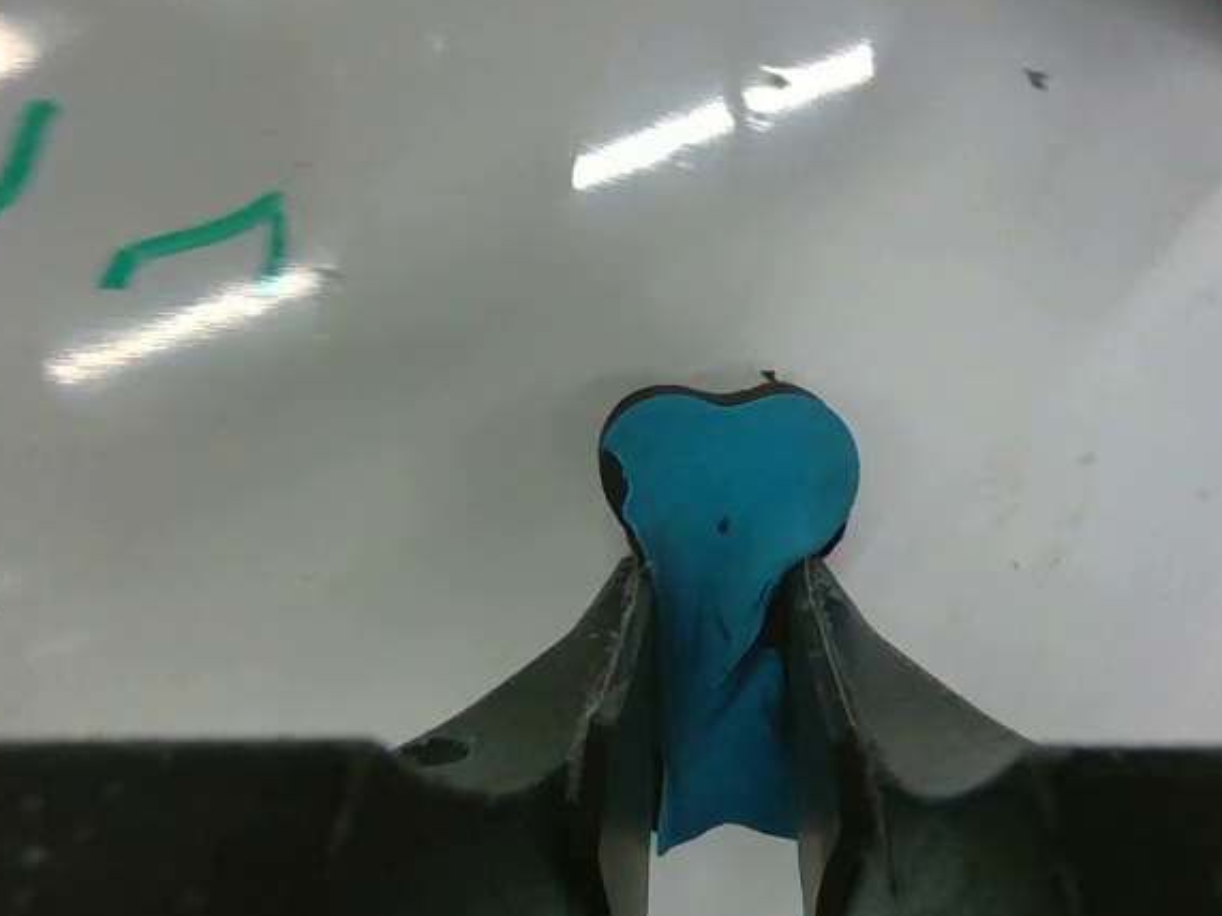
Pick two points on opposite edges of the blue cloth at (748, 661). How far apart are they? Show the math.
True size ≈ 6.2 cm
Edge pixels: (725, 401), (763, 830)
Apparent size = √((763 - 725)² + (830 - 401)²) = 431 px
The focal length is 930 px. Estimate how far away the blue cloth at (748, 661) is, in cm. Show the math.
Depth = focal length × true size / apparent size = 930 × 6.2 / 431 = 13.4 cm
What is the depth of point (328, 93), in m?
0.122
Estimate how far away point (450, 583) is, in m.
0.151
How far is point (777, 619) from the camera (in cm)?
13.1
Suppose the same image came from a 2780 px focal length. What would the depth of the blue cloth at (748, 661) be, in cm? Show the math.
Depth = focal length × true size / apparent size = 2780 × 6.2 / 431 = 40.0 cm
